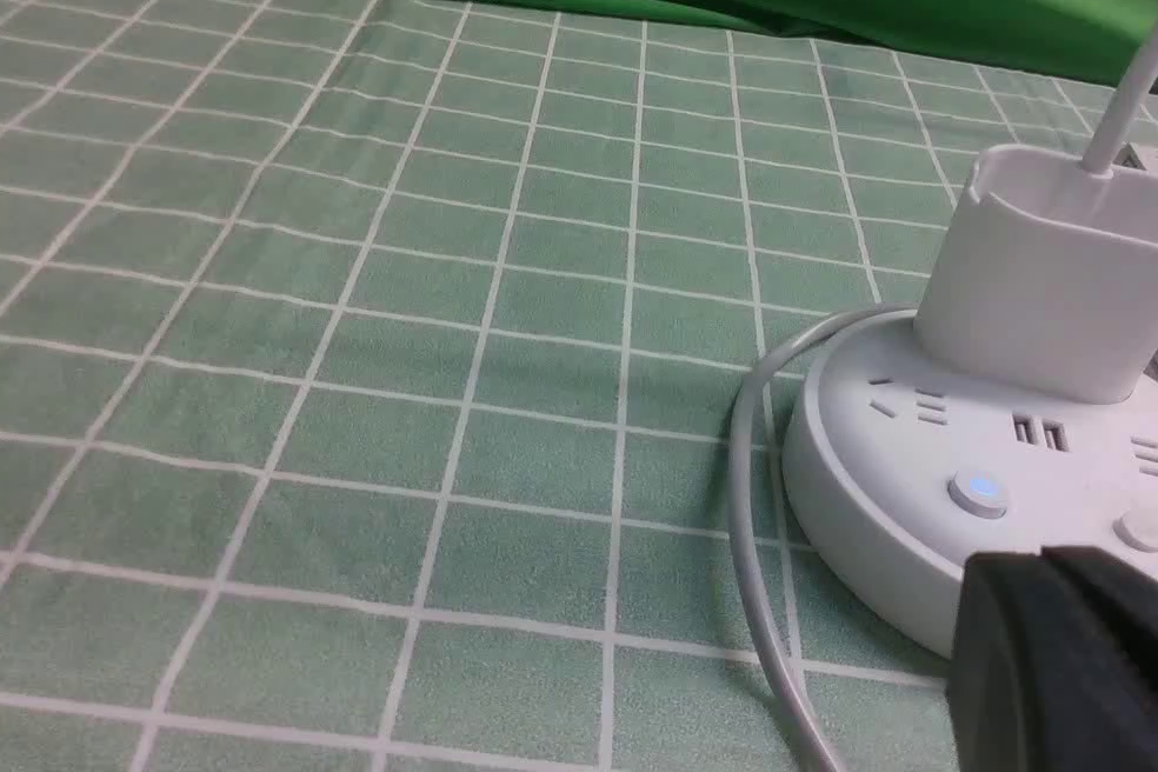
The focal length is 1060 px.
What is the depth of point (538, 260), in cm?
41.0
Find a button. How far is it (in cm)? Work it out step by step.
Location: (978, 491)
Endpoints: (950, 480), (1007, 505)
Apparent span = sqrt((1007 - 950)^2 + (505 - 480)^2) = 62 px
Actual span: about 1.6 cm
Distance = focal length * actual span / apparent span = 1060 * 1.6 / 62 = 27.4 cm
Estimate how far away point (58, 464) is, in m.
0.30
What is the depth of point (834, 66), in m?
0.61
